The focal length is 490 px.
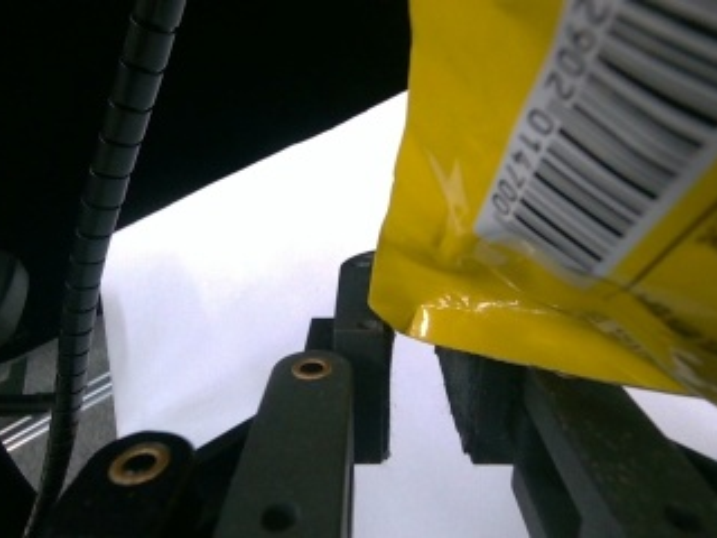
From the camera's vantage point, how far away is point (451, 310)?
0.220 feet

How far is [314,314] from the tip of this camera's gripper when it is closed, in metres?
0.16

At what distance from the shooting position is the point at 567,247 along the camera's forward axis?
5.2 cm

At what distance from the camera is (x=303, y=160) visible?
39.1cm

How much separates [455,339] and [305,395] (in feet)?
0.07

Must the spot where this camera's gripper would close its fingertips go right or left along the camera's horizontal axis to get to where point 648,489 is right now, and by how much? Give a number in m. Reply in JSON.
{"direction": "right", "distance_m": 0.019}

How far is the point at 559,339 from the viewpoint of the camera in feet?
0.20

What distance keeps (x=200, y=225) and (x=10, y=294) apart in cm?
13.2

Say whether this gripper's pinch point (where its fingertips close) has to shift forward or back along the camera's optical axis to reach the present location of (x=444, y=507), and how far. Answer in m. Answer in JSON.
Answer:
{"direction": "forward", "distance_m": 0.071}

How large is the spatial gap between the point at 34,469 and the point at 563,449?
1269 millimetres

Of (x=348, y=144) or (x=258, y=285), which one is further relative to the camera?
(x=348, y=144)

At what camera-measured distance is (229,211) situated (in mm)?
369

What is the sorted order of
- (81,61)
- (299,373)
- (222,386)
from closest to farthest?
(299,373) < (222,386) < (81,61)

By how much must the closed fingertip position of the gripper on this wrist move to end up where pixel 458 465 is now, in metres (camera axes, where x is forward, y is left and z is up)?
(0.081, -0.028, -0.072)

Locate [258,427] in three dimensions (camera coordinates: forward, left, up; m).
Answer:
(0.062, 0.013, -0.020)

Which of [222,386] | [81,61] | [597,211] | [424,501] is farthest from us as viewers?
[81,61]

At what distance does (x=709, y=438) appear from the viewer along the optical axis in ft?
0.57

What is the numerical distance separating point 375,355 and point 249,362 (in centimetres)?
19.3

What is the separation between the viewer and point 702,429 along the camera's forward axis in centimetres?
17.6

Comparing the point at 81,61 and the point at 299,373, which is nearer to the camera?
the point at 299,373

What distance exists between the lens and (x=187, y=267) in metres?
0.33

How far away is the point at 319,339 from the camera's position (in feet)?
0.29

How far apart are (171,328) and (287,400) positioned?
0.25 metres

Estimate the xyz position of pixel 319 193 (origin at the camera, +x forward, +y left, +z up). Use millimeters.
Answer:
(352, 28, 54)

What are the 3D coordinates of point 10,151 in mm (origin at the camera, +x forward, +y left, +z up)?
(628, 442, 149)

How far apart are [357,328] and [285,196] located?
0.964ft

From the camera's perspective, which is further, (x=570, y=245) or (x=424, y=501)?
(x=424, y=501)
